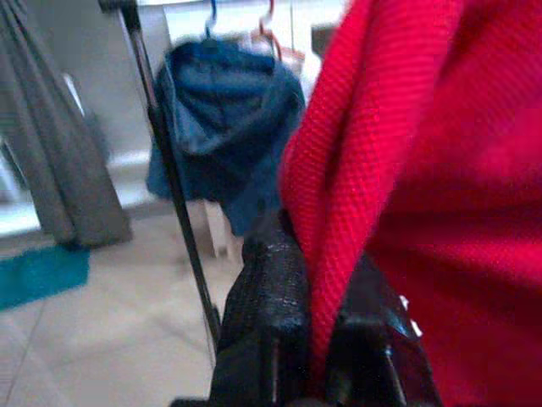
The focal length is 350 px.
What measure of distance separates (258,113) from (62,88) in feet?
2.744

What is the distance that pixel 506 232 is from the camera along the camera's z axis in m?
0.077

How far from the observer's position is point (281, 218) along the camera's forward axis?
2.94 inches

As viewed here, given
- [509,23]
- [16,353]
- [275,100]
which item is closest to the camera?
[509,23]

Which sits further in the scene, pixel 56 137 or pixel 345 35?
pixel 56 137

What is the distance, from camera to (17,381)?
36.44 inches

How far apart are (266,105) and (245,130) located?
5.5 cm

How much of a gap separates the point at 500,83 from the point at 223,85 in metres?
0.565

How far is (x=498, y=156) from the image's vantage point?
0.219 feet

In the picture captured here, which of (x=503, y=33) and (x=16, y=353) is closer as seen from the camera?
(x=503, y=33)

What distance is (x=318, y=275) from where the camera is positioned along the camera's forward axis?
0.061 metres

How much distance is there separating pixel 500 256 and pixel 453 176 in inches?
0.95

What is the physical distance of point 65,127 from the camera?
1.075 meters

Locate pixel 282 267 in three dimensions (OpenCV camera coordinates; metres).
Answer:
(0.002, 0.011, 0.061)

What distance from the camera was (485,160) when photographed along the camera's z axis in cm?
6.8

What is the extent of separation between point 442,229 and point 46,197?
135.1cm

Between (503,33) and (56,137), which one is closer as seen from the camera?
(503,33)

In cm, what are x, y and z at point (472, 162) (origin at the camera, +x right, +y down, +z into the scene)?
(4.0, -0.8, 6.9)

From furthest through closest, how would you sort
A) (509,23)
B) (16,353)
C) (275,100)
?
1. (16,353)
2. (275,100)
3. (509,23)

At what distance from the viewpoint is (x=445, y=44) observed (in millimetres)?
56

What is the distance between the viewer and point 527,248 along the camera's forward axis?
3.05 inches

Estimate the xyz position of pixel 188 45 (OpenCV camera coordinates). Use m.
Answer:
(-0.147, -0.273, 0.593)
